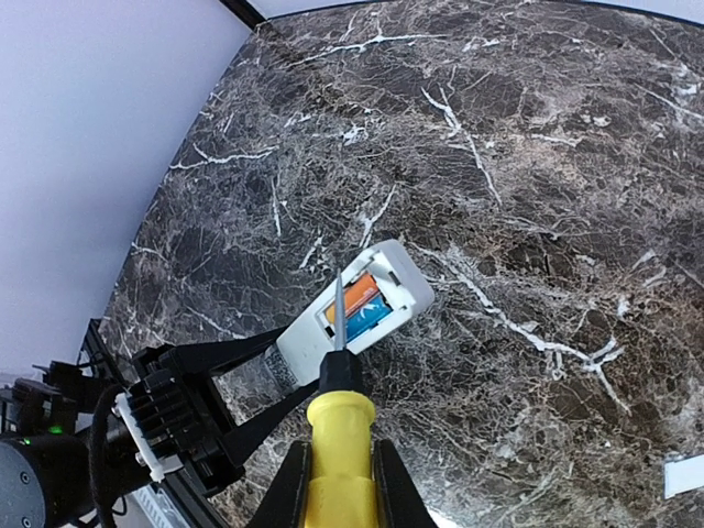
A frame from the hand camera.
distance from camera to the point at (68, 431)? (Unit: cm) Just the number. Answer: 21.6
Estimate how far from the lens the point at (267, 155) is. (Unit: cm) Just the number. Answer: 48.2
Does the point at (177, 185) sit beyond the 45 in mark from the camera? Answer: Nope
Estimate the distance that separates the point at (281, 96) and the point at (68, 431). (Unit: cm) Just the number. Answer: 49.3
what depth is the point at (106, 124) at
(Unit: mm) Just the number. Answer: 562
